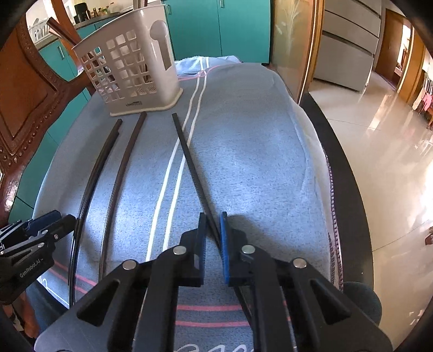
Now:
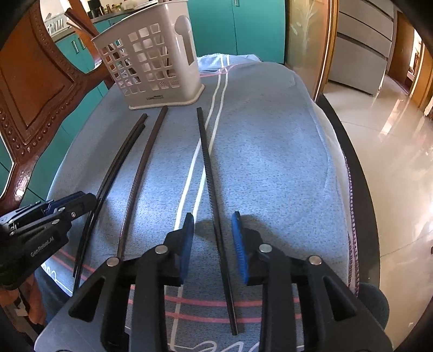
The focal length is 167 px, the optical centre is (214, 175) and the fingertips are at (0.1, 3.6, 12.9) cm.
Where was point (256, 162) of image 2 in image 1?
[230, 166]
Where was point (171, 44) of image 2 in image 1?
[147, 50]
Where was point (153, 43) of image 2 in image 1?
[129, 50]
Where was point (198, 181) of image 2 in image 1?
[173, 187]
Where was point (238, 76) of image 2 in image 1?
[216, 79]
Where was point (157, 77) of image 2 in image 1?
[135, 83]
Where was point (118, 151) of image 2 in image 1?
[97, 159]
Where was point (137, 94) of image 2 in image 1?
[117, 101]
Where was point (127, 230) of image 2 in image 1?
[107, 238]
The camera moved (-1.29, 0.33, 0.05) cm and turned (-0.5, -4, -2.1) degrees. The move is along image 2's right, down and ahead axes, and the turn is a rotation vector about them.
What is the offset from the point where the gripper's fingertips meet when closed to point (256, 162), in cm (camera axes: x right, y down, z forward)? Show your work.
In image 1: (230, 166)
Lens distortion: small
With the camera's turn undone = (230, 166) rotated by (0.5, 4, 2.1) degrees = (242, 165)
Shift in x = 242 - 256 = -14 px
Pixels from centre = 242 - 214 = 28 px
Depth = (focal length * move right - pixels from centre * move ahead) / shift = (167 * (-1.29) - 28 * 0.05) / (-14) = (-215.43 - 1.4) / (-14) = -216.83 / (-14) = 15.5 cm
Right of the camera: about 4.0 cm
Down from the camera: about -1.3 cm
Offset = (right, down, depth) - fingertips = (4.0, -1.3, 15.5) - (0.1, 3.6, 12.9) = (3.9, -4.9, 2.6) cm
Would the fingertips close on that exact spot? no
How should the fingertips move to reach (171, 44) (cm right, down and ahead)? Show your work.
In image 1: (147, 50)
Lens distortion: too large to triangulate
Depth by eye: about 14.8 cm
Right of the camera: about -5.1 cm
Down from the camera: about -15.6 cm
Offset = (right, down, depth) - fingertips = (-5.1, -15.6, 14.8) - (0.1, 3.6, 12.9) = (-5.2, -19.2, 1.9) cm
Would the fingertips close on that exact spot? no
